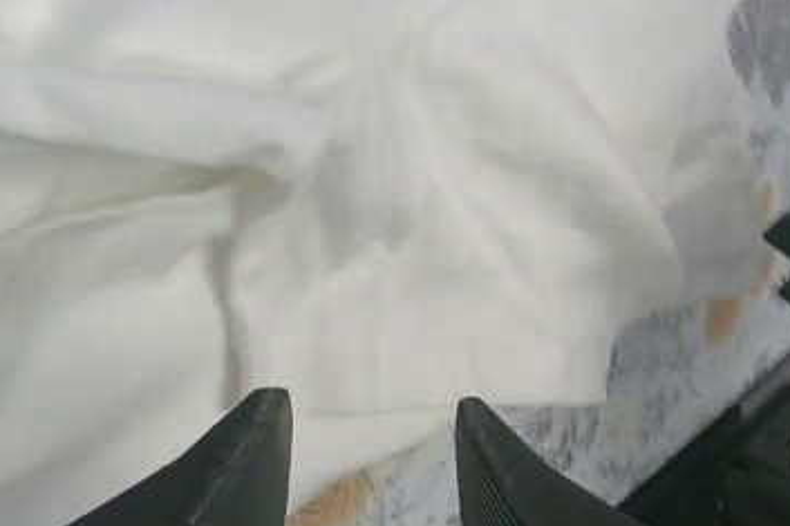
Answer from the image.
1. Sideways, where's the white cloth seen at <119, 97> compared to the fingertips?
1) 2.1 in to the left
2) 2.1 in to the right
1) 2.1 in to the left
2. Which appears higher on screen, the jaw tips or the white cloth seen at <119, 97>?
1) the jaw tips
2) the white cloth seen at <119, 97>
2) the white cloth seen at <119, 97>
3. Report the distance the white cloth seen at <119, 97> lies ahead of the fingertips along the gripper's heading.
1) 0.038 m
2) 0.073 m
2) 0.073 m
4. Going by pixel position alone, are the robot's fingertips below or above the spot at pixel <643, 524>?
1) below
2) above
2) above
